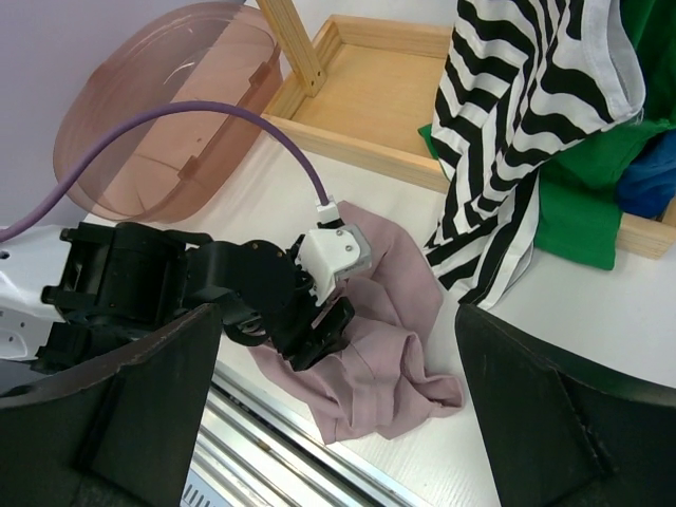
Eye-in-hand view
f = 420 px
* **sideways move to the pale pink garment at (370,388):** right by 3.1 centimetres
* **the striped cloth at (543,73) fingertip range:** 23.6 centimetres
* **the blue garment at (646,187) distance (gripper tips):** 40.1 centimetres
* **the pale pink garment at (370,388) camera distance:** 43.2 centimetres
